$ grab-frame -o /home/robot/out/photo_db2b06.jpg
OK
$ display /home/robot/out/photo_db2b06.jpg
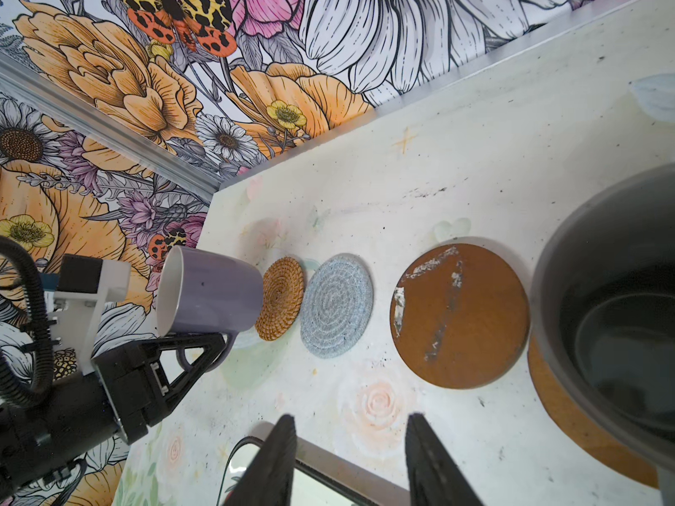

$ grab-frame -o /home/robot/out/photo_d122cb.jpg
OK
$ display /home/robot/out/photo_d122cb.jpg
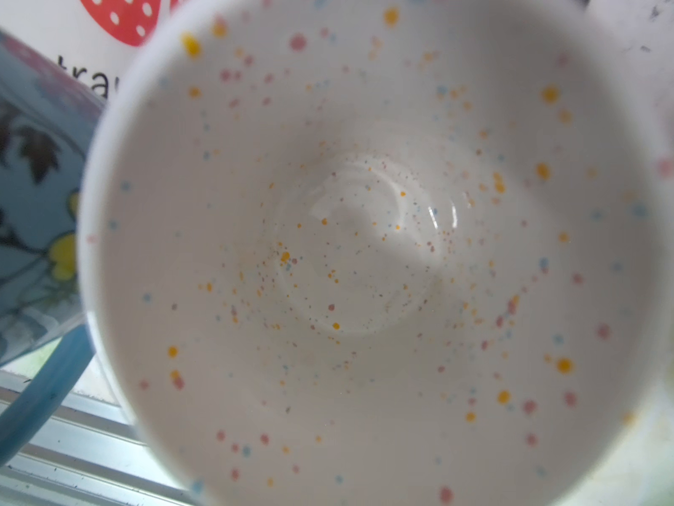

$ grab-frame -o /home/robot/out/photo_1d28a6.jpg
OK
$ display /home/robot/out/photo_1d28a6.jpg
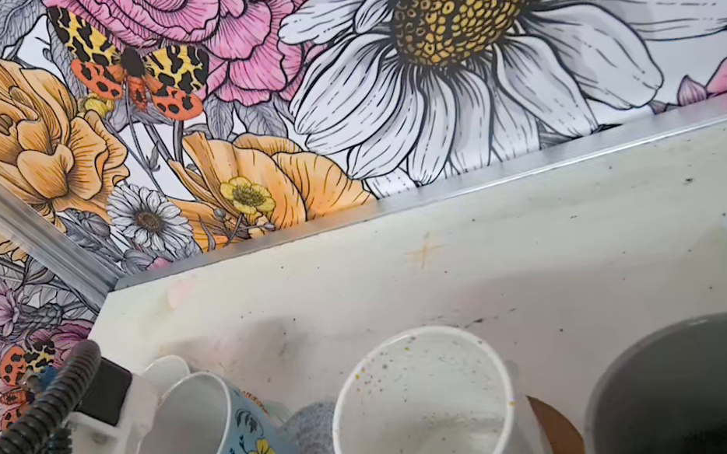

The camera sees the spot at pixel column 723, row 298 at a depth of 33.5 cm.
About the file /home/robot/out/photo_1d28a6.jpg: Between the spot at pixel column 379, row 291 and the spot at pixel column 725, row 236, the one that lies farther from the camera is the spot at pixel column 379, row 291.
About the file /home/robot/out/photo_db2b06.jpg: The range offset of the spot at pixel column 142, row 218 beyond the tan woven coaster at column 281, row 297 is 26.8 cm.
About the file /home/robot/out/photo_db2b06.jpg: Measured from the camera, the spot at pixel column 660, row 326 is 14.2 cm away.
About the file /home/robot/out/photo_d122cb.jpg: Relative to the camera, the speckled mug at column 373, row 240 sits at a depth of 12.5 cm.
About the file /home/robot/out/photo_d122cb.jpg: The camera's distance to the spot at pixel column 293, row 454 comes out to 5.9 cm.
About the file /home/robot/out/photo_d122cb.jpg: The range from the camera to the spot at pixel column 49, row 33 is 13.6 cm.
